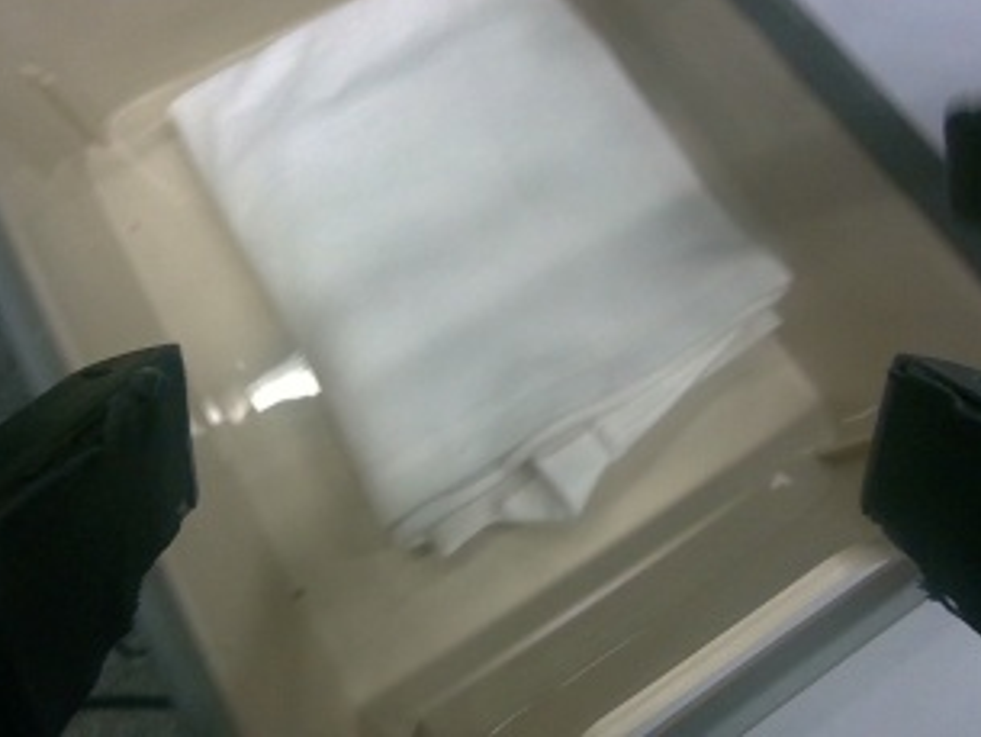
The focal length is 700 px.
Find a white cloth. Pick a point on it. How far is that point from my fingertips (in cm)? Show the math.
Where the fingertips would meet: pixel (522, 397), depth ≈ 11.4 cm
White cloth: pixel (516, 278), depth ≈ 20.8 cm
Ahead = object depth - fingertip depth = 20.8 - 11.4 = 9.4 cm
Right of the fingertips ≈ 0.6 cm
Down from the fingertips ≈ -2.9 cm
Total distance = sqrt(ahead^2 + right^2 + down^2) = sqrt(9.4^2 + 0.6^2 + (-2.9)^2) = 9.9 cm
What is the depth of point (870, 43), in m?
0.27
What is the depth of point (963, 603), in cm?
7.4
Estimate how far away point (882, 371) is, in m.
0.20
